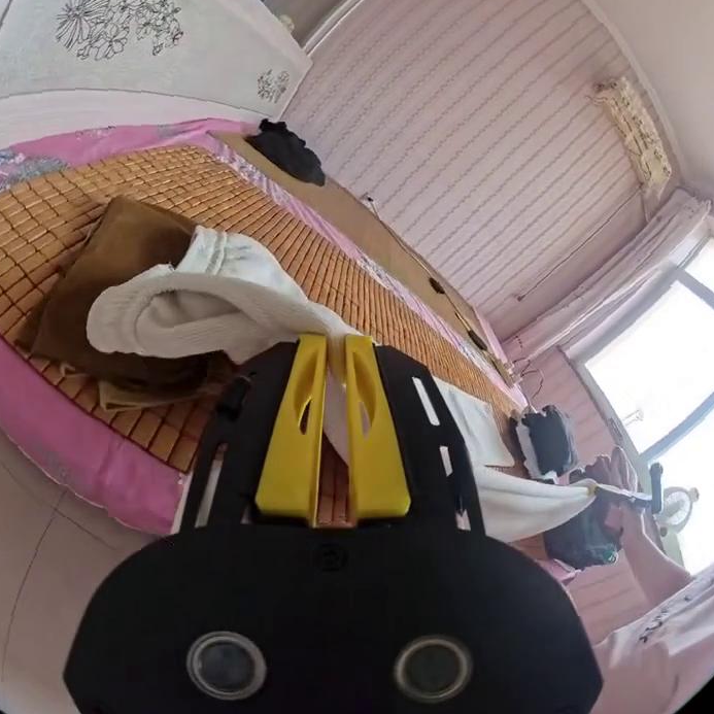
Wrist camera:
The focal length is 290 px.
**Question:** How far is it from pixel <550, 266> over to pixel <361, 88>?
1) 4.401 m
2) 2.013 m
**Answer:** 2)

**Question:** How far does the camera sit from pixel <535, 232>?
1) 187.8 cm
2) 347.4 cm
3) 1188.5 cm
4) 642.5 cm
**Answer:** 1)

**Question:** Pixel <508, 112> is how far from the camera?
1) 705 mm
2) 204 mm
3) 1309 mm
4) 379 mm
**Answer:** 3)

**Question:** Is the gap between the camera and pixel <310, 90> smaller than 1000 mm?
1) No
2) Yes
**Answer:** 1)

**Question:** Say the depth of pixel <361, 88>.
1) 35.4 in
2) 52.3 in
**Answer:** 2)

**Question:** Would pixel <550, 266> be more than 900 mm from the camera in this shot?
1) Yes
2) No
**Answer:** 1)

